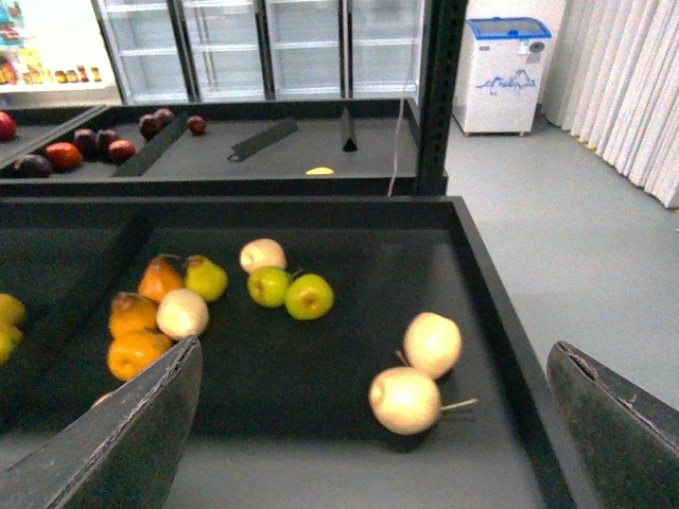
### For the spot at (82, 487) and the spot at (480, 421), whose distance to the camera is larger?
the spot at (480, 421)

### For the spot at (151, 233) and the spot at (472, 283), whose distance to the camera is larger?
the spot at (151, 233)

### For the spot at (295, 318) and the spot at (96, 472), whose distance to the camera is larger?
the spot at (295, 318)

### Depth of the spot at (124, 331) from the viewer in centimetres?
~63.3 centimetres

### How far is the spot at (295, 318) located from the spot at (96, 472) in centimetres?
~65.1 centimetres

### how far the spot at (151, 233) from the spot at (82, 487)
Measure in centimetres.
~98.6 centimetres

